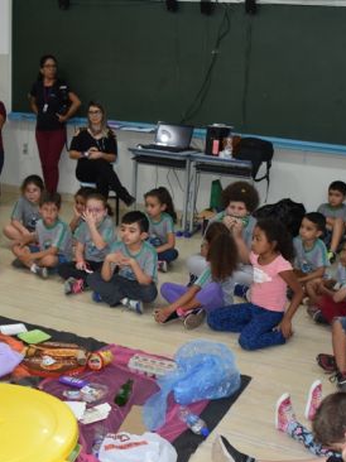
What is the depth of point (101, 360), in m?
3.49
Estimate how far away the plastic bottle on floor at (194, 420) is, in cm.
296.3
